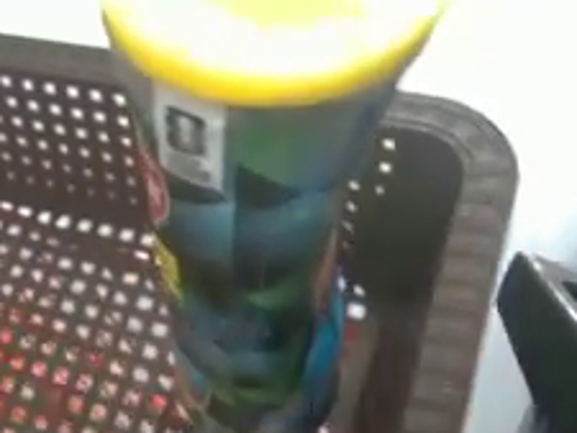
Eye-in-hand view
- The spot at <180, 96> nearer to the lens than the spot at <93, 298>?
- Yep.
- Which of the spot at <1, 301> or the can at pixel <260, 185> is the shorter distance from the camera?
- The can at pixel <260, 185>.
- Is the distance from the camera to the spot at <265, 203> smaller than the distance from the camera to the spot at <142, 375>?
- Yep.
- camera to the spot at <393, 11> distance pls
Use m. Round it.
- 0.17 m.
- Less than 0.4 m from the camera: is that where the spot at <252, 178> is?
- Yep.
